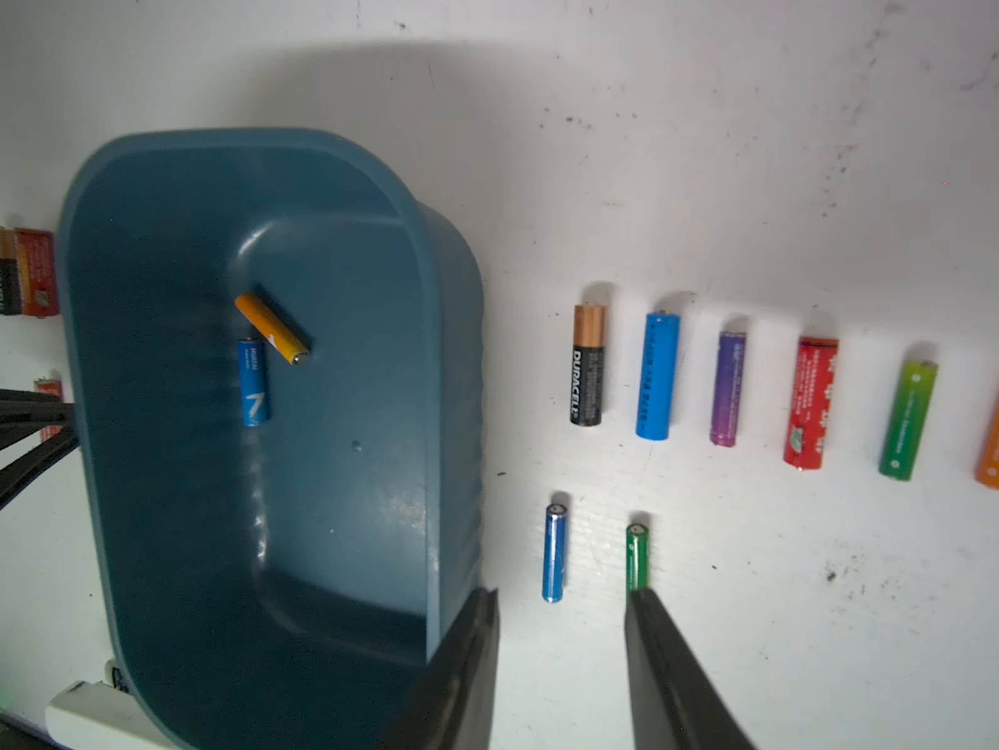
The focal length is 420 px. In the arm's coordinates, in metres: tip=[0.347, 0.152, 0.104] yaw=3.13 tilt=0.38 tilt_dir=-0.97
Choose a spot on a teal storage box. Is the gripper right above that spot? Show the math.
Teal storage box: pixel (211, 519)
Spot straight below the gripper: (601, 458)
Gap right in the picture ≈ -0.206 m
Gap up in the picture ≈ -0.043 m
Picture right, in the arm's axes = (cos(yaw), sin(yaw)) = (cos(3.13), sin(3.13)) = (-1.000, 0.012)
Picture up, in the arm's axes = (-sin(yaw), cos(yaw)) = (-0.012, -1.000)
Move = gap right × picture right + gap up × picture up = -0.206 × (-1.000, 0.012) + (-0.043) × (-0.012, -1.000) = (0.207, 0.041) m
Target = tip + move = (0.347, 0.152) + (0.207, 0.041) = (0.554, 0.193) m
Length of the move = √(0.207² + 0.041²) = 0.211 m
Lined up (within 0.02 m)? 0.211 ≥ 0.02, so no
